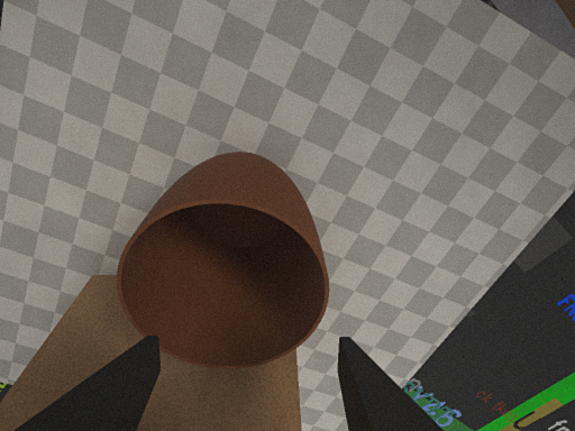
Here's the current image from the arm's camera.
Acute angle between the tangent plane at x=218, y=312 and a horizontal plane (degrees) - 87°
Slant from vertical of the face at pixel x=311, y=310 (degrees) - 1°
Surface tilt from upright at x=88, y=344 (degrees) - 0°
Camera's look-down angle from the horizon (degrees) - 63°
